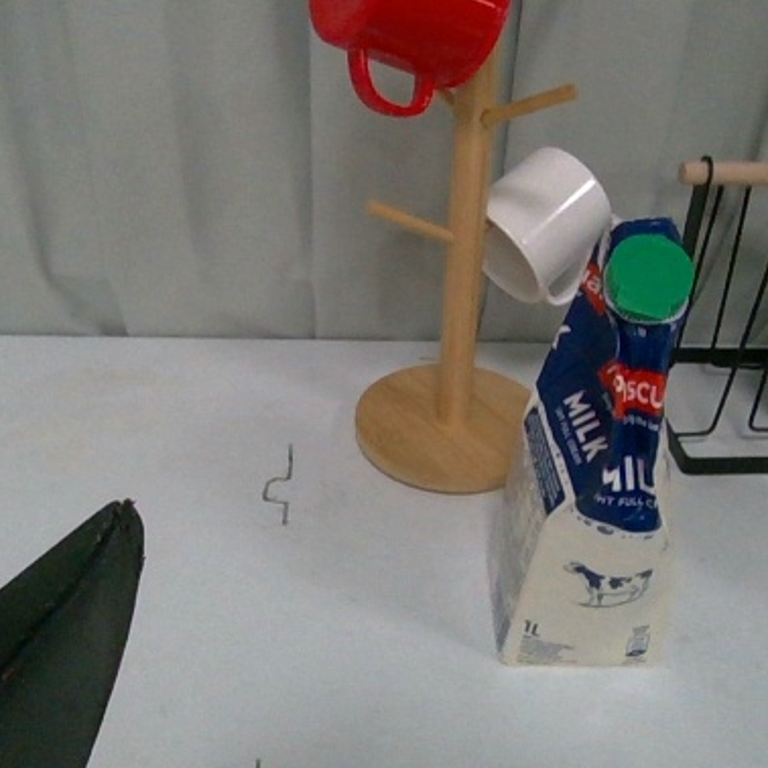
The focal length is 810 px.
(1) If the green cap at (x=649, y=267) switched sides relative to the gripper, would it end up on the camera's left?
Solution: yes
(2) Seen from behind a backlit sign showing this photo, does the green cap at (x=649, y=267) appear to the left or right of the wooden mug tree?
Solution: left
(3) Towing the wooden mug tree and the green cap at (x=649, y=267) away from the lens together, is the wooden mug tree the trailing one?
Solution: no
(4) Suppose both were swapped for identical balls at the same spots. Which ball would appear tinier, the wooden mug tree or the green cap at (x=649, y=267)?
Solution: the wooden mug tree
